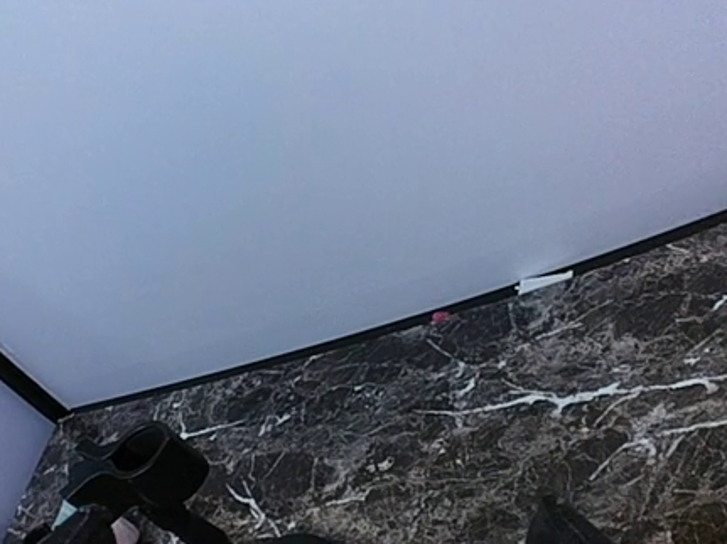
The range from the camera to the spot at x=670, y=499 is 36.2 centimetres.
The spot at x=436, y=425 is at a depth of 52.7 centimetres.
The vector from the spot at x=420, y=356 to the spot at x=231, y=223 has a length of 24.7 centimetres.
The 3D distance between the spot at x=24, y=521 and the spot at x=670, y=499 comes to 85.7 centimetres.
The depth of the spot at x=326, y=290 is 66.3 centimetres.
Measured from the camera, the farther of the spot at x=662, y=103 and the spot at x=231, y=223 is the spot at x=231, y=223.
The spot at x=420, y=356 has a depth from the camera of 60.0 centimetres.
